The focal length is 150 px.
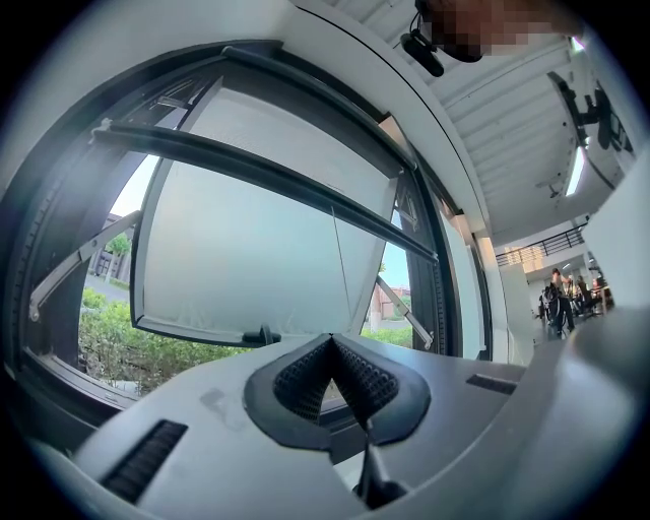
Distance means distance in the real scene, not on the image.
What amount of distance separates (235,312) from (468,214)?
2.911 m

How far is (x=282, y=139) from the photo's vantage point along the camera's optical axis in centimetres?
40.6

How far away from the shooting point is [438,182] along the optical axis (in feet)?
4.476

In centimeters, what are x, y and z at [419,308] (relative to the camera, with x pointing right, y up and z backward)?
(31.1, -16.6, -46.3)

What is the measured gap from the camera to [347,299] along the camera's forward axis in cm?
59.9

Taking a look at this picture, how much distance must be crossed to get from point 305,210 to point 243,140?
0.289 m

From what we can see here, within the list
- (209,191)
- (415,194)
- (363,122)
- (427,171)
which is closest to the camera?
(209,191)

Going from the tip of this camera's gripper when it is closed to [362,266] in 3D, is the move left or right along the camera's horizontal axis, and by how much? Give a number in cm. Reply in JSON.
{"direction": "right", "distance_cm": 13.1}

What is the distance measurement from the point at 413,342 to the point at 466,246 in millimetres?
1882

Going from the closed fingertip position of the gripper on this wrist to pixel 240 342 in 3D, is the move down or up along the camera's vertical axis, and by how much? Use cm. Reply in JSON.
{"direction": "down", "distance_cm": 19.4}

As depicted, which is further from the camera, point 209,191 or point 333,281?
point 333,281

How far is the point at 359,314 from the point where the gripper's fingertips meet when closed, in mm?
556

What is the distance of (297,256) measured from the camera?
1.567 ft

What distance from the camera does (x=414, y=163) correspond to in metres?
0.575

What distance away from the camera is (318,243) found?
0.512m

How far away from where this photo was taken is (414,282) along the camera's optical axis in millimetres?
504

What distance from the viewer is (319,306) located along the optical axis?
53.7 centimetres

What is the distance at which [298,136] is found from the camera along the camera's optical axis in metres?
0.429

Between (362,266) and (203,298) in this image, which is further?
(362,266)

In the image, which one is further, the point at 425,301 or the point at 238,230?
the point at 425,301

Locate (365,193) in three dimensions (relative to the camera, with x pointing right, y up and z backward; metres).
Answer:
(0.152, 0.271, -0.594)

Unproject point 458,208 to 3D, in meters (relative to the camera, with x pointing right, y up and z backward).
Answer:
(1.863, 0.724, -1.749)

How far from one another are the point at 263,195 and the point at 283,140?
200 millimetres

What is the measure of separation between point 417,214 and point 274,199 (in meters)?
0.509

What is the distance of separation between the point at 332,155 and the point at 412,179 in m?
0.351

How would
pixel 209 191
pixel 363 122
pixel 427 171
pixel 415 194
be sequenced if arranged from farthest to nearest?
pixel 427 171 > pixel 415 194 > pixel 363 122 > pixel 209 191

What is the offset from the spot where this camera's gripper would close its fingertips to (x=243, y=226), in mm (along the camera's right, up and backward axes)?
(-241, 142, -277)
